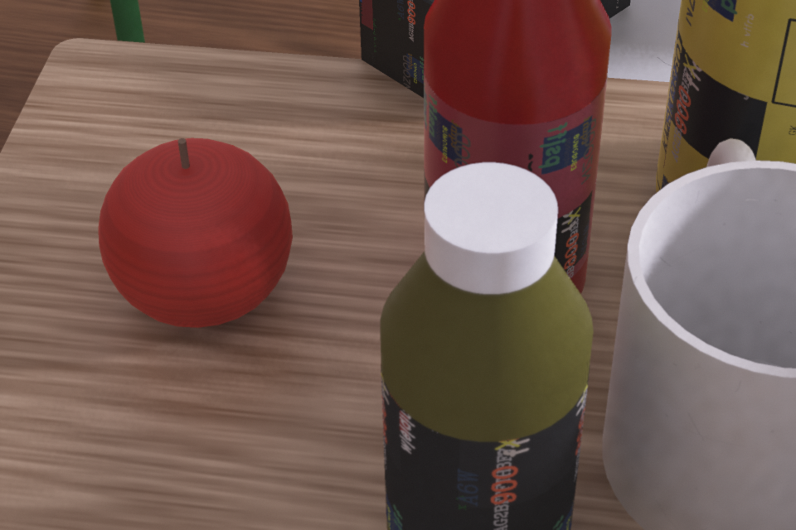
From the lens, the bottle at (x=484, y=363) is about 34.3 centimeters away.
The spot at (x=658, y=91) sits 57.1 centimeters from the camera.
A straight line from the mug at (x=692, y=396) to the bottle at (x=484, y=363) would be 6.7 centimeters long.
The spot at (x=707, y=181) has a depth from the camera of 41.4 centimeters.
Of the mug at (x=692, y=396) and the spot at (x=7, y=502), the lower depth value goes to the mug at (x=692, y=396).
